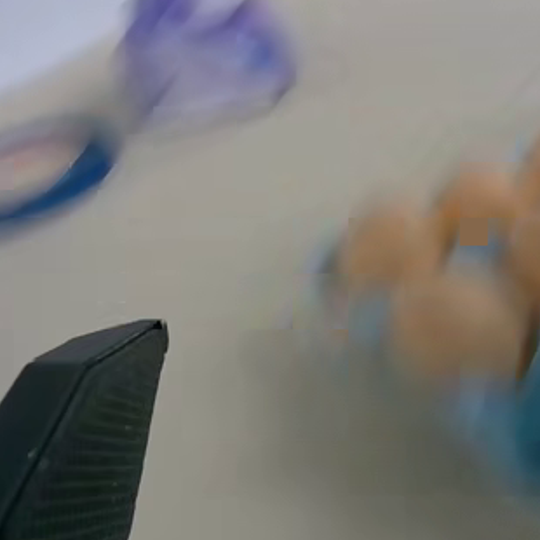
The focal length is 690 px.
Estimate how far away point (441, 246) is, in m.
0.23
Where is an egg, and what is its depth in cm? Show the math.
Location: (459, 326)
Opposite edges: (391, 326), (526, 326)
Apparent size = 526 - 391 = 135 px
Real size ≈ 3.9 cm
Depth = focal length × real size / apparent size = 690 × 3.9 / 135 = 19.9 cm
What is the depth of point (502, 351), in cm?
19.0
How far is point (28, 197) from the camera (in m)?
0.41
